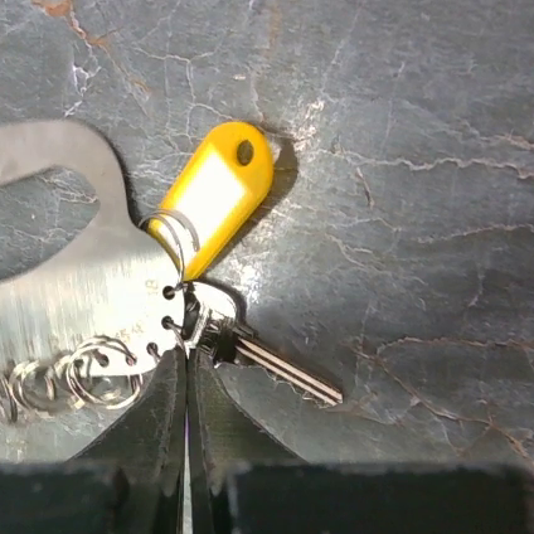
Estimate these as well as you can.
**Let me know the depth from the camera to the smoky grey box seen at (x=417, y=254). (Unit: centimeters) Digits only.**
no smoky grey box in this image

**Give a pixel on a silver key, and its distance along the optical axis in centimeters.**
(x=267, y=355), 14.7 cm

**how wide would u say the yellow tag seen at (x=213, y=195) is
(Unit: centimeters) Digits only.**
2.1

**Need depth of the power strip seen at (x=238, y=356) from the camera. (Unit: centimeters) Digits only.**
no power strip in view

